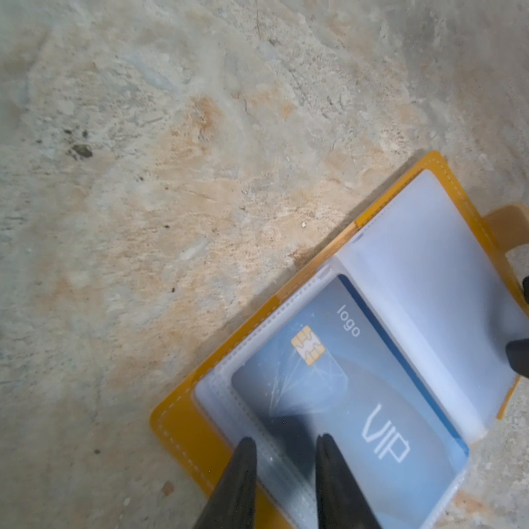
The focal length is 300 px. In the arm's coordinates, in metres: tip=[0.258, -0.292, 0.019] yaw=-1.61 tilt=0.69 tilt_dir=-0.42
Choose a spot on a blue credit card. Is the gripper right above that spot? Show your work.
Blue credit card: pixel (331, 379)
Where the gripper would land: (280, 449)
Offset right in the image ≈ 0.017 m
Offset up in the image ≈ 0.020 m
Image right, in the arm's axes = (cos(yaw), sin(yaw)) = (cos(-1.61), sin(-1.61)) = (-0.039, -0.999)
Image up, in the arm's axes = (-sin(yaw), cos(yaw)) = (0.999, -0.039)
Move = offset right · image right + offset up · image up = 0.017 · (-0.039, -0.999) + 0.020 · (0.999, -0.039) = (0.019, -0.018) m
Goal = tip + move = (0.258, -0.292) + (0.019, -0.018) = (0.277, -0.310) m
Length of the move = √(0.019² + (-0.018)²) = 0.026 m
Lined up (within 0.02 m)? 0.026 ≥ 0.02, so no
